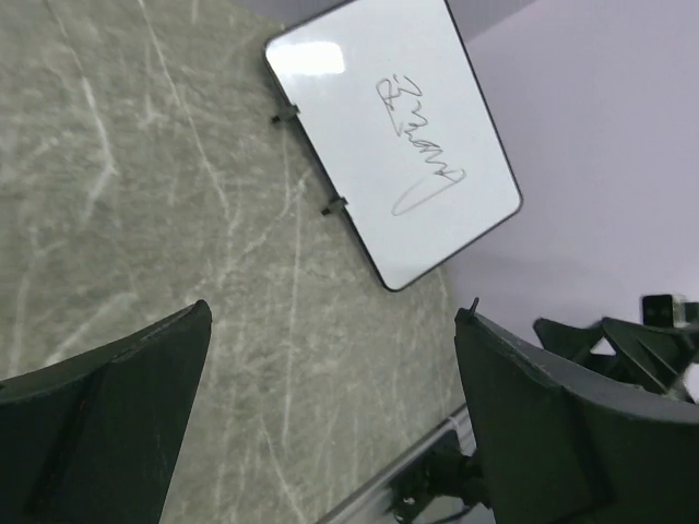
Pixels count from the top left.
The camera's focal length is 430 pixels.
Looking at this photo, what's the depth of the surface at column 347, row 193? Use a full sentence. The surface at column 347, row 193 is at a depth of 64.1 cm.
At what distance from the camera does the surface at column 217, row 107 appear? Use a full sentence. From the viewpoint of this photo, the surface at column 217, row 107 is 54.4 cm away.
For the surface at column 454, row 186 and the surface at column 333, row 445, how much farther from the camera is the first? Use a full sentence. The surface at column 454, row 186 is farther from the camera than the surface at column 333, row 445 by 13.4 cm.
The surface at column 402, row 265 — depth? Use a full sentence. The distance between the lens and the surface at column 402, row 265 is 69.0 cm.
